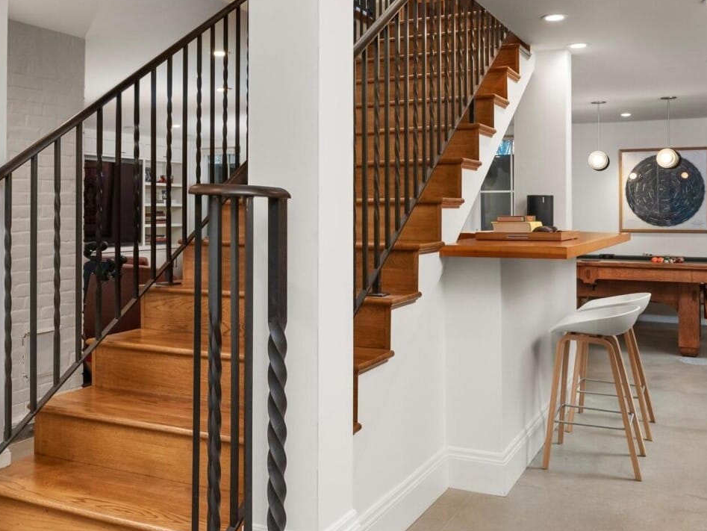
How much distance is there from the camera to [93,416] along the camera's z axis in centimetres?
267

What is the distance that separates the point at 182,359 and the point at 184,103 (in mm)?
1075

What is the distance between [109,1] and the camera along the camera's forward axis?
12.4 ft

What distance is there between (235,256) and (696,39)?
4033 mm

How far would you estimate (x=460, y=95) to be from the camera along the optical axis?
12.8 ft

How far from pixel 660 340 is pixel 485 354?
497cm

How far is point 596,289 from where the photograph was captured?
24.4 feet

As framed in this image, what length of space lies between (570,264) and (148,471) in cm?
341

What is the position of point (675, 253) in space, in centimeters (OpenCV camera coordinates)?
(370, -14, 890)

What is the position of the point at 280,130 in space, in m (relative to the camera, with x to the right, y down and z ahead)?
(-0.19, -0.34, 1.89)

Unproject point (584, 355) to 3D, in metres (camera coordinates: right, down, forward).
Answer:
(1.35, 0.52, 4.52)

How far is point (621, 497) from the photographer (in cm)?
347

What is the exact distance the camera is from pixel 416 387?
324 cm

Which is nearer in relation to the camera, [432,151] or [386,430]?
[386,430]

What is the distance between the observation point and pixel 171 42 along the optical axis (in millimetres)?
4722

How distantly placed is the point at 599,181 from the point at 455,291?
20.8ft

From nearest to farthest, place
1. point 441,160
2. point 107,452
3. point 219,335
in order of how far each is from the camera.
1. point 219,335
2. point 107,452
3. point 441,160

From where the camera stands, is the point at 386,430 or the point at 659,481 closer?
the point at 386,430

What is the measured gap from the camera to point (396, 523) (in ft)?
9.86

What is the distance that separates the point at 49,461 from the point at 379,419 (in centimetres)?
124

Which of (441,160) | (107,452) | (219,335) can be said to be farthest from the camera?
(441,160)

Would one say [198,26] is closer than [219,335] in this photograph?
No

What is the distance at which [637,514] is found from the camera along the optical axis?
10.7 ft
